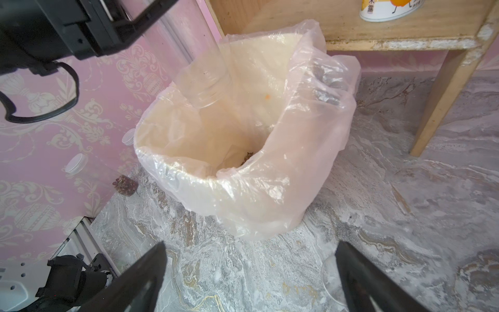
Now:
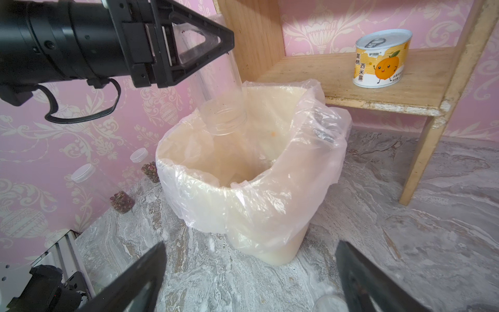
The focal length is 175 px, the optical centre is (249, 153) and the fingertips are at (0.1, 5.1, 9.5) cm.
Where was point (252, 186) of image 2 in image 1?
[241, 174]
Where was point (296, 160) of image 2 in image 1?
[293, 134]
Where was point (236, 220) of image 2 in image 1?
[229, 211]
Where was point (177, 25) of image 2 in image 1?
out of view
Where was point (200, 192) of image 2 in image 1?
[185, 184]
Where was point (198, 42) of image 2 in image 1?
out of view
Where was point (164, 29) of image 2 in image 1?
out of view
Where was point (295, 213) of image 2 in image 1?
[295, 198]
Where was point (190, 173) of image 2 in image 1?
[171, 163]
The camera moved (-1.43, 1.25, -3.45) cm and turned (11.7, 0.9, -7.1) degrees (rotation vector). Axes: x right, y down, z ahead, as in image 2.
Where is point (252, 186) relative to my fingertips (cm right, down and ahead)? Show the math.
In image 1: (241, 174)
Lens distortion: small
With the camera's turn undone = (241, 174) rotated by (-11.7, -0.9, 7.1) degrees = (233, 210)
Shift in y = 210 − 186 = 24 px
Pixels from centre = 210 − 153 = 57 px
Depth = (focal length × move down − pixels from centre × move ahead) ÷ shift = (175 × 1.25 − 57 × (-3.45)) ÷ 24 = (218.75 − (-196.65)) ÷ 24 = 415.4 ÷ 24 = 17.3 cm
Right of the camera ≈ 0.3 cm
Down from the camera ≈ 3.0 cm
From the fingertips = (right, down, depth) − fingertips = (0.3, 3.0, 17.3) − (0.1, 5.1, 9.5) = (0.2, -2.1, 7.8) cm
Between the fingers? no
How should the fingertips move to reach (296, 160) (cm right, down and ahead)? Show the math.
In image 1: (293, 134)
Lens distortion: small, but non-square pixels can throw off triangulation
Depth by eye ≈ 17.1 cm
Right of the camera = (x − centre x) × depth ÷ focal length = (296 − 249) × 17.1 ÷ 175 = 4.6 cm
Down from the camera = (y − centre y) × depth ÷ focal length = (160 − 153) × 17.1 ÷ 175 = 0.7 cm
From the fingertips = (right, down, depth) − fingertips = (4.6, 0.7, 17.1) − (0.1, 5.1, 9.5) = (4.5, -4.4, 7.6) cm
Between the fingers? no
